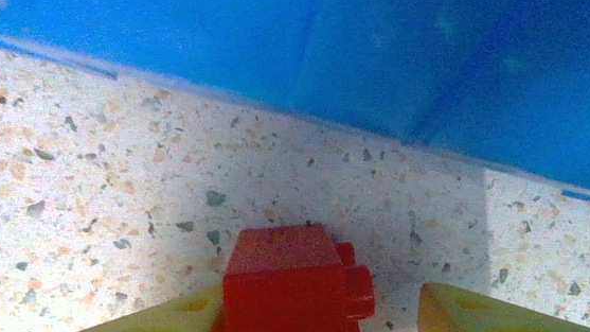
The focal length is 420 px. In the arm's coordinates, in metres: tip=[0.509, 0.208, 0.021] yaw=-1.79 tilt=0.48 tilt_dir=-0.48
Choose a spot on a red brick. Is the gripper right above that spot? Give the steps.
Red brick: at (291, 300)
Where the gripper would land: (330, 304)
Error right in the picture ≈ -0.009 m
Error up in the picture ≈ 0.010 m
Picture right, in the arm's axes = (cos(yaw), sin(yaw)) = (cos(-1.79), sin(-1.79)) = (-0.217, -0.976)
Picture up, in the arm's axes = (-sin(yaw), cos(yaw)) = (0.976, -0.217)
Move = error right × picture right + error up × picture up = -0.009 × (-0.217, -0.976) + 0.010 × (0.976, -0.217) = (0.012, 0.007) m
Goal = tip + move = (0.509, 0.208) + (0.012, 0.007) = (0.521, 0.215) m
Distance to move = √(0.012² + 0.007²) = 0.014 m
Lined up (within 0.02 m)? 0.014 < 0.02, so yes
